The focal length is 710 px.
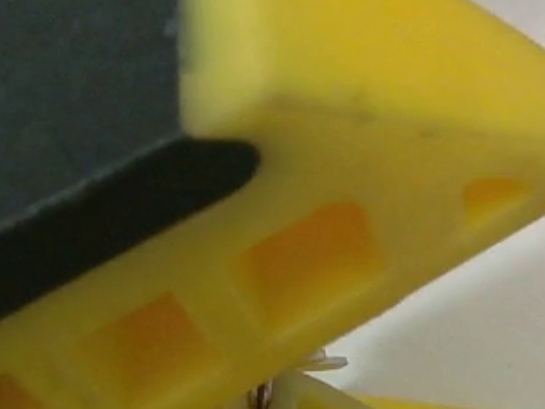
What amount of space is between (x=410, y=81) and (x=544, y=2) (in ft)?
0.444

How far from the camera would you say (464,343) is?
0.518ft

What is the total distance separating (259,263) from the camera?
0.051 m

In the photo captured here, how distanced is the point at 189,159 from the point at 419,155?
0.015 meters

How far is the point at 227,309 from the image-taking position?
4.5 centimetres

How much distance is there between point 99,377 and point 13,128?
17 mm

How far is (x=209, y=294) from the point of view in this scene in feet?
0.143

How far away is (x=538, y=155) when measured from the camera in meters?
0.049

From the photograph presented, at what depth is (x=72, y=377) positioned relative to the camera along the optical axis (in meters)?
0.043

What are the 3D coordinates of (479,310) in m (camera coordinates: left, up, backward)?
(-0.045, -0.023, -0.157)

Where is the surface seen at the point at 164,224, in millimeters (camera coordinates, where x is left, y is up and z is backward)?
(6, -1, -38)

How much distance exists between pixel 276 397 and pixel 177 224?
51 mm

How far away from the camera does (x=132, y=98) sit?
1.59 inches

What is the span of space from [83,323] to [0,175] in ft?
0.034

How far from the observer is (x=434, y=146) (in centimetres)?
4.3

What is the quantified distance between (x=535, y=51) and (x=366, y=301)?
2.8cm

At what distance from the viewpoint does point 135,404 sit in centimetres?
4.8

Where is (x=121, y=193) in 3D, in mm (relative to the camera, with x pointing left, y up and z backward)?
(8, 1, -39)
